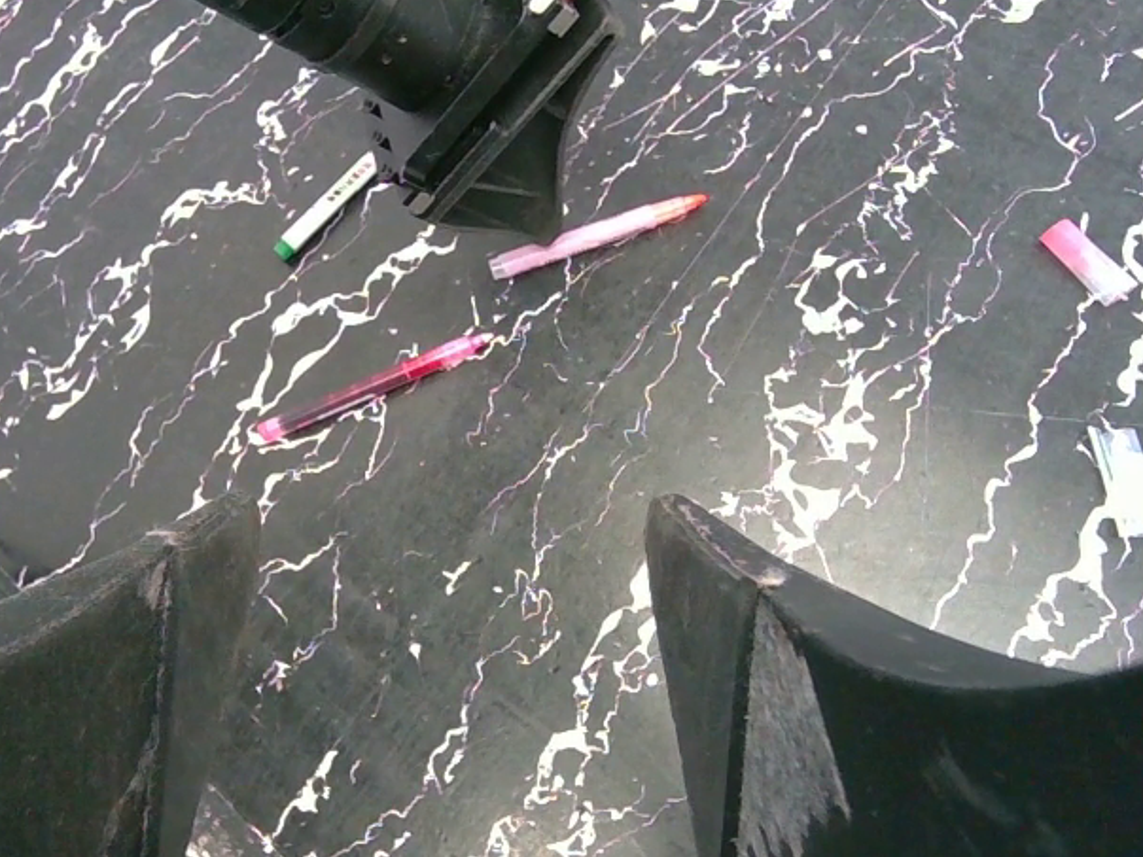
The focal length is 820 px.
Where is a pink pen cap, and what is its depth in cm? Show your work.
Position in the image: (1089, 263)
Edge pixels: (1053, 226), (1123, 296)
Size in the image = sqrt((1123 - 1053)^2 + (296 - 226)^2) = 99 px
Actual size ≈ 3.9 cm
Depth = focal length * actual size / size in the image = 820 * 3.9 / 99 = 32.3 cm
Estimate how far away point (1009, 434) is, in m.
0.33
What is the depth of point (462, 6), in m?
0.26
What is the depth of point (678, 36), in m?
0.43
